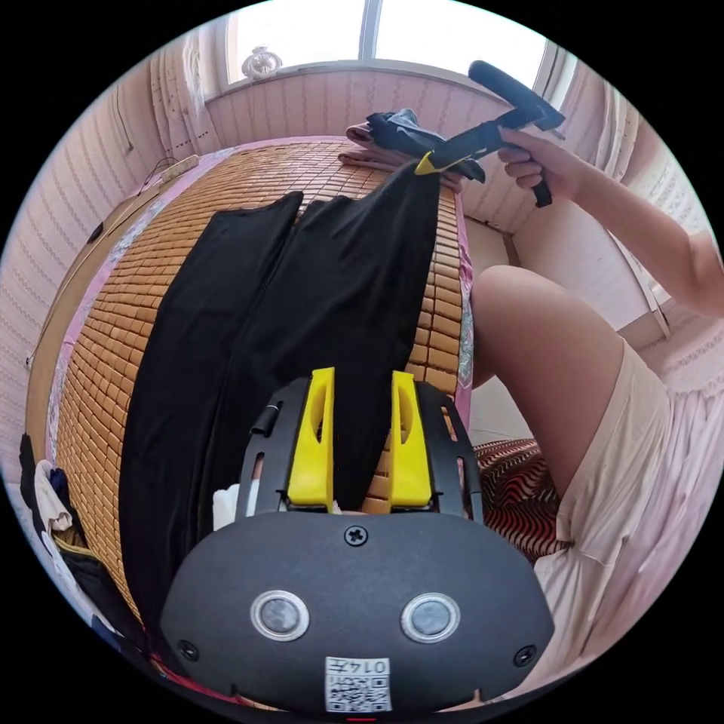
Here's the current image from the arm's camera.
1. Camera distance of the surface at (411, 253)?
Maybe 25.6 centimetres.
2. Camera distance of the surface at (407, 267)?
Maybe 25.3 centimetres.
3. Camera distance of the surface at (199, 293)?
Maybe 24.4 centimetres.
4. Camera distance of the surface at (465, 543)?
Maybe 4.2 centimetres.
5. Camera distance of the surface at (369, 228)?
Maybe 26.7 centimetres.
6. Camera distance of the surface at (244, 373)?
Maybe 21.2 centimetres.
